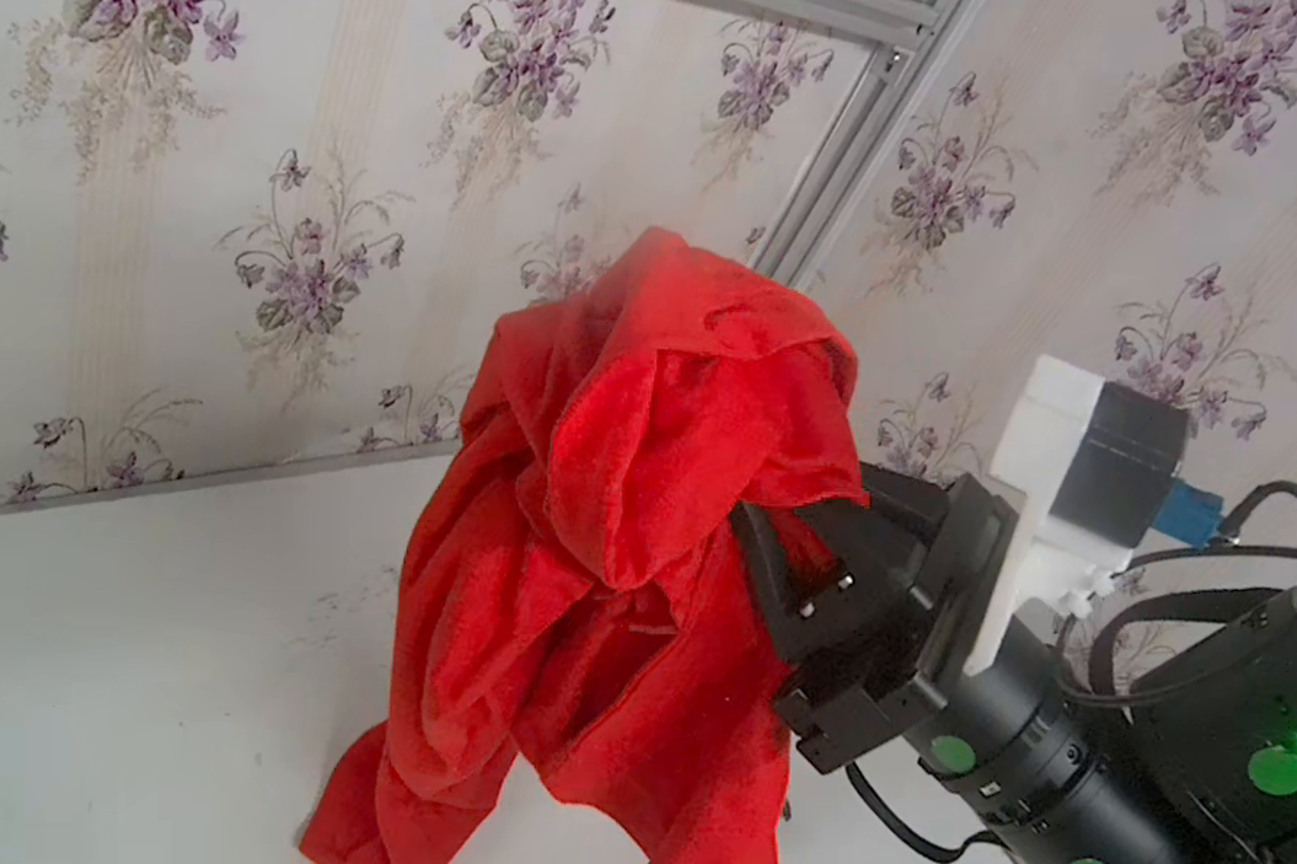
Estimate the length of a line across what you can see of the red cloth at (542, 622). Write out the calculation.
Physical size: about 13.6 cm
Endpoints: (400, 571), (771, 705)
Size in the image = sqrt((771 - 400)^2 + (705 - 571)^2) = 394 px
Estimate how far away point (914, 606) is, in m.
0.311
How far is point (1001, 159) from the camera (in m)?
0.779
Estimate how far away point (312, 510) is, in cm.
66.7
